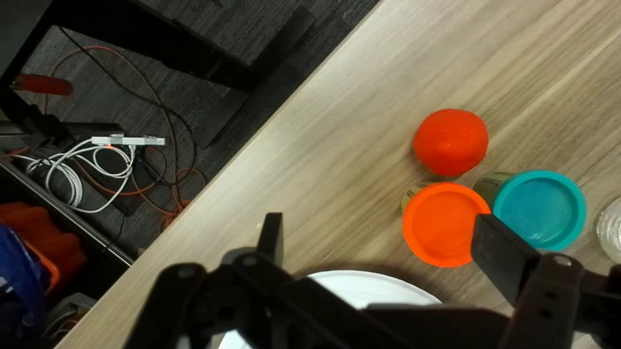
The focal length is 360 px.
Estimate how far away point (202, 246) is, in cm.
28.5
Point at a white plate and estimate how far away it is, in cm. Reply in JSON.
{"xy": [363, 287], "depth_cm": 25.9}
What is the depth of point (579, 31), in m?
0.238
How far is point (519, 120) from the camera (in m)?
0.250
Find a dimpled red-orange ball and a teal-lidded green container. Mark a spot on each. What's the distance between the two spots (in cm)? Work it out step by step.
Dimpled red-orange ball: at (449, 143), depth ≈ 21.1 cm
Teal-lidded green container: at (533, 198), depth ≈ 20.8 cm
Difference in the image plane ≈ 5.8 cm
Depth difference = 21.1 - 20.8 = 0.3 cm
Total distance = sqrt(difference in the image plane^2 + depth difference^2) = sqrt(5.8^2 + 0.3^2) = 5.8 cm
